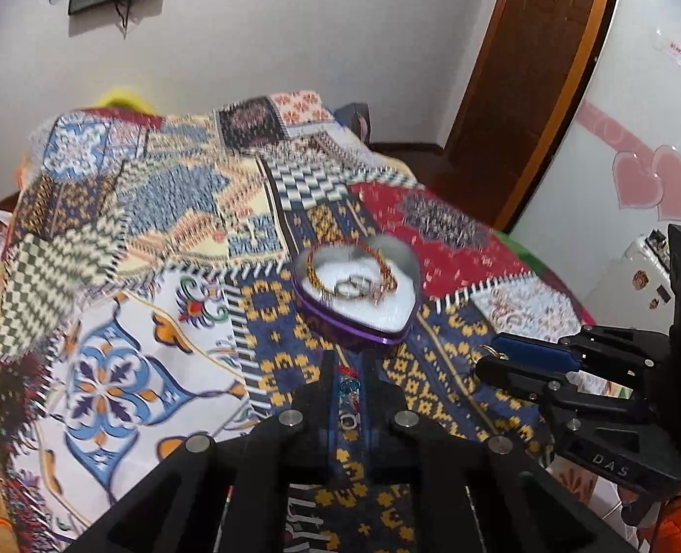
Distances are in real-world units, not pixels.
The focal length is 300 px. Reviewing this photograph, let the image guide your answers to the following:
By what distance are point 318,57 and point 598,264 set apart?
1531 mm

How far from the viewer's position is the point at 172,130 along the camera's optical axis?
545mm

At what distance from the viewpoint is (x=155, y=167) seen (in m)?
0.420

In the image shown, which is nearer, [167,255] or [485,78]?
[167,255]

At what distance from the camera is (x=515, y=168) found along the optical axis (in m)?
1.511

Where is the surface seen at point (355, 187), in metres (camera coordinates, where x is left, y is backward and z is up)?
(-0.019, -0.363, 0.110)

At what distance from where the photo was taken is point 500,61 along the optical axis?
1.340 m

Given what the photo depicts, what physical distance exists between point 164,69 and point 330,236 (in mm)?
1257

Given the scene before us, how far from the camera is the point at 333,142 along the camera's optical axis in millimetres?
610

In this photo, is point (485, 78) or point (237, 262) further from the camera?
point (485, 78)

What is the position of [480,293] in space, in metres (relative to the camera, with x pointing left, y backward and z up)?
(-0.126, -0.252, -0.015)

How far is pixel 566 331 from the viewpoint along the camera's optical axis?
9.06 inches

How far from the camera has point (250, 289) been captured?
241 millimetres

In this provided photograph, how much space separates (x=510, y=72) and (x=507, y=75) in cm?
2.8

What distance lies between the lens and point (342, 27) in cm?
111.5

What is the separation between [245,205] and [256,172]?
66 millimetres

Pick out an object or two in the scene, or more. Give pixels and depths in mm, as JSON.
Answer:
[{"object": "purple heart-shaped tin", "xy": [357, 333], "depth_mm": 196}, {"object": "brown door", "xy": [522, 90], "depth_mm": 1300}]

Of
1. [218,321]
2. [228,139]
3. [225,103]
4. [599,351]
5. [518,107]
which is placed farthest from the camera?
[518,107]
